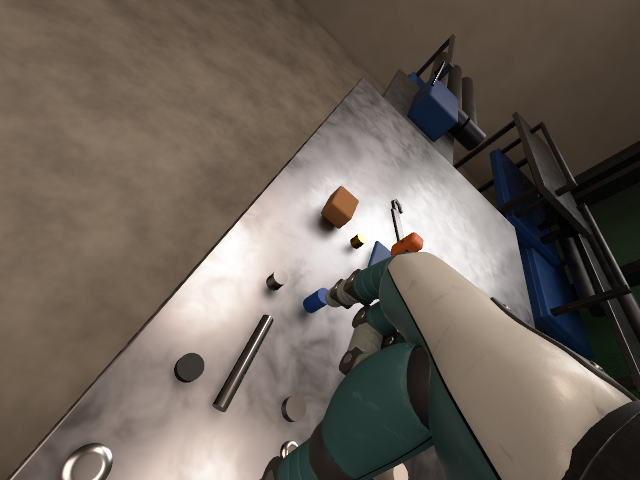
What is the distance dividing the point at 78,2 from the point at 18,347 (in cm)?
188.6

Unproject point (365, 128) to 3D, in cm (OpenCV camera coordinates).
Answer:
(15.7, -38.5, 110.2)

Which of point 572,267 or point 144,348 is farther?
point 572,267

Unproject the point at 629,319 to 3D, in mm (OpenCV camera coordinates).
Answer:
(1979, 508, 2044)

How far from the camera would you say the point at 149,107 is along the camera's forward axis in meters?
1.702

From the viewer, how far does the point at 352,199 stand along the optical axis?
2.465 feet

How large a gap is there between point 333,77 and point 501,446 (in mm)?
3674

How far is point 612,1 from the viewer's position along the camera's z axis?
295.2 centimetres

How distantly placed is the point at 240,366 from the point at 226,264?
16.6 cm

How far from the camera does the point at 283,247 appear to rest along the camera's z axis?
618 millimetres

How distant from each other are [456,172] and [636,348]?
1578 mm

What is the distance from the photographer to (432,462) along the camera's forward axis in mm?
572

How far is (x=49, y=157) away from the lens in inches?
50.38

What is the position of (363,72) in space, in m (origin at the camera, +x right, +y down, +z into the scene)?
(0.532, -2.048, 3.909)

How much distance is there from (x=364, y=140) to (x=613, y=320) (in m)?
1.987

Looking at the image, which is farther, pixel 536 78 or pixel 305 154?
pixel 536 78

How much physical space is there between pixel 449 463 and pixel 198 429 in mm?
409

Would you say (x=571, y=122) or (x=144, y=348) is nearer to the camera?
(x=144, y=348)

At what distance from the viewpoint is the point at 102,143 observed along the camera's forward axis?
144.3 cm

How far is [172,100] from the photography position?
1824 mm

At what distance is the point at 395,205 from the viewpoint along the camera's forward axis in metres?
0.933

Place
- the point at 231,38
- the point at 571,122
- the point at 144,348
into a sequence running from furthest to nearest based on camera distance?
the point at 571,122
the point at 231,38
the point at 144,348

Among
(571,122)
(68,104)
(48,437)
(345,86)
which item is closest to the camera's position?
(48,437)
